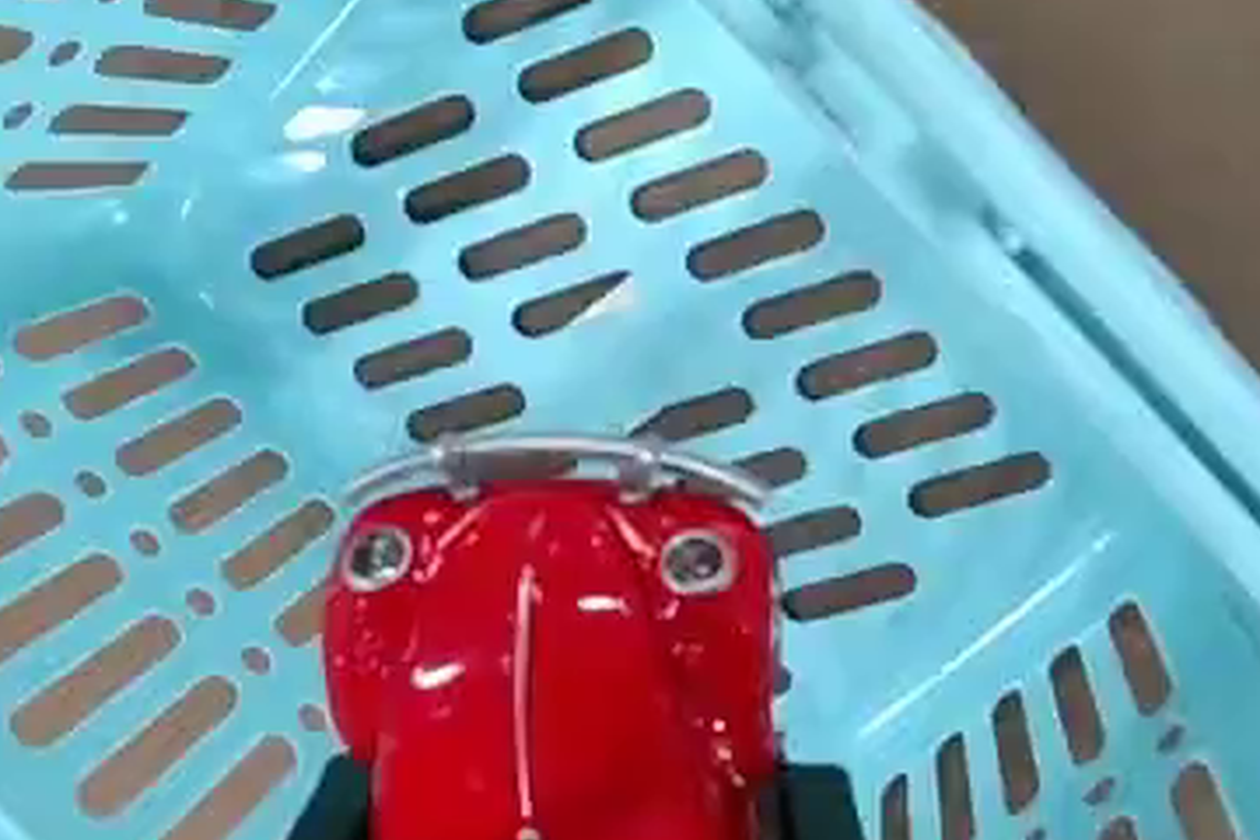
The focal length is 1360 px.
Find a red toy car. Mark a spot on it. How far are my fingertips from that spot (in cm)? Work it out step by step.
Where the fingertips would meet: pixel (595, 827), depth ~ 15.6 cm
Red toy car: pixel (547, 645), depth ~ 13.1 cm
Forward = object depth - fingertip depth = 13.1 - 15.6 = -2.5 cm
Right of the fingertips ~ -0.3 cm
Down from the fingertips ~ -2.6 cm
Total distance = sqrt(forward**2 + right**2 + down**2) = sqrt((-2.5)**2 + (-0.3)**2 + (-2.6)**2) = 3.6 cm
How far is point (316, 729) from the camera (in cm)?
31.6
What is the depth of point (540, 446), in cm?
14.4
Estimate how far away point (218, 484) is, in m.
0.349
